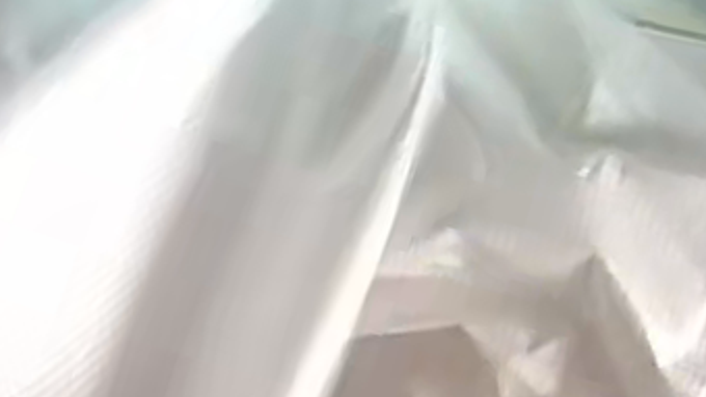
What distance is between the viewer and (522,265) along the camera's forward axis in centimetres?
37.2

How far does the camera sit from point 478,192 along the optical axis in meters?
0.37

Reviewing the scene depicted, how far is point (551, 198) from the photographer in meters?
0.37

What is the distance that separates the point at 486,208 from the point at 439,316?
3.8 centimetres

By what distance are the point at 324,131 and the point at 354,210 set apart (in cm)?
3.5

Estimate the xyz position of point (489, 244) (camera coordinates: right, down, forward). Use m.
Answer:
(0.038, 0.013, 0.371)

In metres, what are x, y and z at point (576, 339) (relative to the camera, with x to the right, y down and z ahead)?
(0.064, 0.040, 0.385)

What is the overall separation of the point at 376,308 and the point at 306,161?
4.7 centimetres

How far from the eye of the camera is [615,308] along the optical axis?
1.205 ft

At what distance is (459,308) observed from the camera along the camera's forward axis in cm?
38.5

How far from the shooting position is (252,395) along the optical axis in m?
0.35

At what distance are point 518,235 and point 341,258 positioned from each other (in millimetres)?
49

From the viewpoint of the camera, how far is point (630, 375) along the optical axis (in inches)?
14.78

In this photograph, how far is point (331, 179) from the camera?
1.246 feet

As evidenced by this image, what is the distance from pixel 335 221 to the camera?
36.9cm

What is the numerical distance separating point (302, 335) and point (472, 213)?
59 mm

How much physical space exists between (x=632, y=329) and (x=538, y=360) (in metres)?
0.04

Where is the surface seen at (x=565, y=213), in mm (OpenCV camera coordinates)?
(58, 4, 365)
